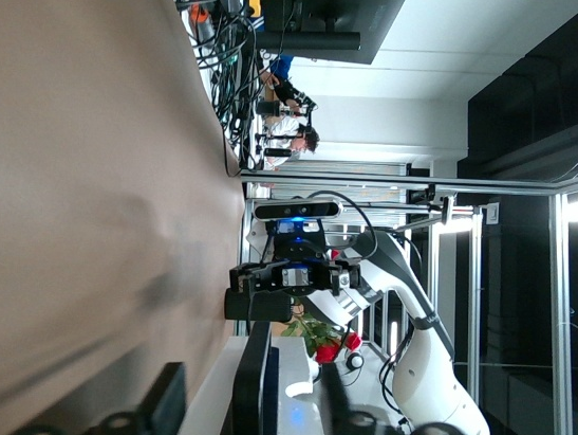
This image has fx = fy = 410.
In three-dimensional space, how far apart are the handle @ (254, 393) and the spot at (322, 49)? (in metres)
0.952

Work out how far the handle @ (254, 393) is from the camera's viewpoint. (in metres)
0.187

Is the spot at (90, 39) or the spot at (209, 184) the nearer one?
spot at (90, 39)

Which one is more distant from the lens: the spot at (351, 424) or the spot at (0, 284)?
spot at (0, 284)

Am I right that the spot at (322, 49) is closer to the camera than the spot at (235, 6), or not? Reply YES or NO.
NO

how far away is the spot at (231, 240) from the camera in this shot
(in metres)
1.341

